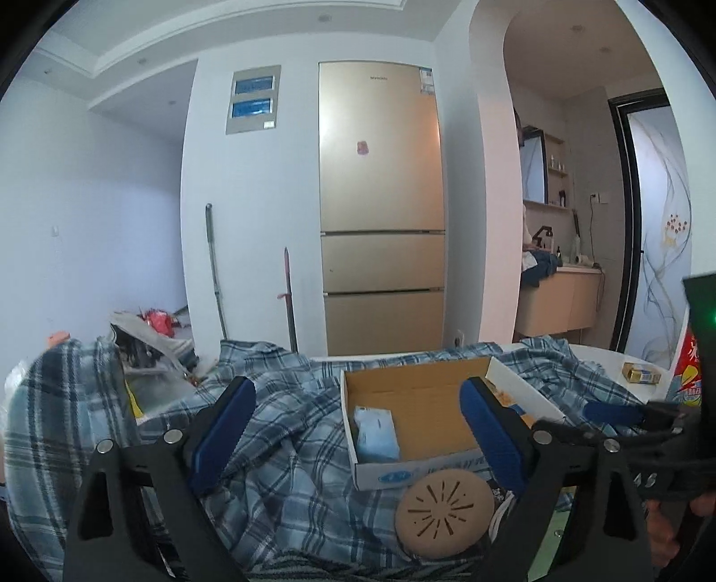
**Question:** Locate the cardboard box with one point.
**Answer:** (x=416, y=390)

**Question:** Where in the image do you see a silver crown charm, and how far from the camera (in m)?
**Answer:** I can't tell, because I don't see any silver crown charm.

